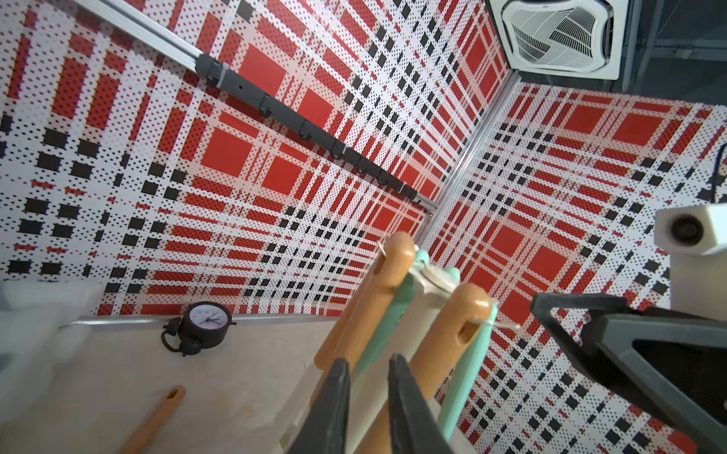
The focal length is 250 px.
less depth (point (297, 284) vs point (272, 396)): point (272, 396)
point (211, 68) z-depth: 0.369m
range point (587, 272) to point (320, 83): 0.754m
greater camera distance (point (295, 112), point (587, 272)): point (587, 272)
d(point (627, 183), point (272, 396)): 0.923m
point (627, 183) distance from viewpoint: 0.623m
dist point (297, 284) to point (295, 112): 0.455m
